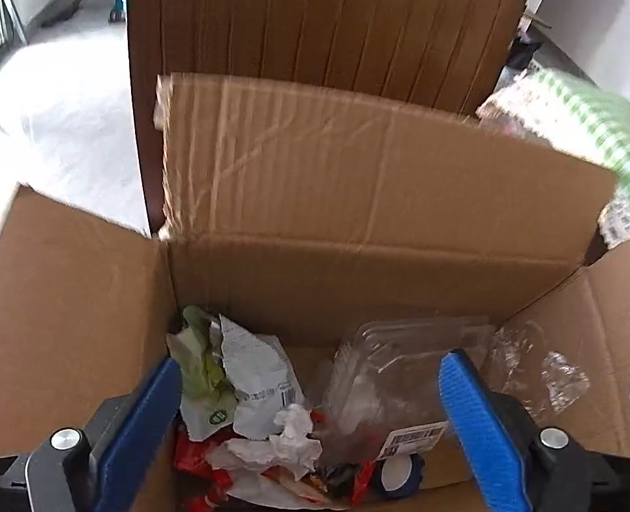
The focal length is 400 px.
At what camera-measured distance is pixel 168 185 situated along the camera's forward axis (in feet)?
0.619

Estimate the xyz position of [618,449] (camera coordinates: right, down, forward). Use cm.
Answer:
(21.8, 13.9, 20.0)

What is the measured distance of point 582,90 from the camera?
27.8cm

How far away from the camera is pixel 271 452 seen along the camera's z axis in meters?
0.250

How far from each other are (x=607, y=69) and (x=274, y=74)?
355.5 cm

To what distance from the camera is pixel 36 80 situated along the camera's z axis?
4.127ft

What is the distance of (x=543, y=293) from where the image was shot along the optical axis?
29.7 cm

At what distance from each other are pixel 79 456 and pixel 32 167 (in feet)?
4.306

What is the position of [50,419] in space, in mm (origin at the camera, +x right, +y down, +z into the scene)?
(-103, 64, 123)

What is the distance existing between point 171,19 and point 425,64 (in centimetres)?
24.4

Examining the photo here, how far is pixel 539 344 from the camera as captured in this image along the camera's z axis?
300 millimetres

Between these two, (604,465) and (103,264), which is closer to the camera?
(604,465)

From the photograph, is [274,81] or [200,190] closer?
[200,190]

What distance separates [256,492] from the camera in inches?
10.84

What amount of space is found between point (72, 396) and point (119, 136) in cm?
123.9

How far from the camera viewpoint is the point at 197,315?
263 mm

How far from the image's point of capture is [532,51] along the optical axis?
1248mm

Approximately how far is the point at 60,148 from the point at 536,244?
52.54 inches

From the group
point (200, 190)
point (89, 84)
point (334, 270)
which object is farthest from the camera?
point (89, 84)

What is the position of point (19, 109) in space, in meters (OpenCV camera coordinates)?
(-1.127, -0.558, 1.148)

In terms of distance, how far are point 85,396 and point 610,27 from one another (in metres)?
3.901

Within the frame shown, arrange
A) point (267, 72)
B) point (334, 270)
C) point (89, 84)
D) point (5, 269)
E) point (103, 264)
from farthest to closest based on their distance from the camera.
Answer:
point (89, 84), point (267, 72), point (334, 270), point (103, 264), point (5, 269)
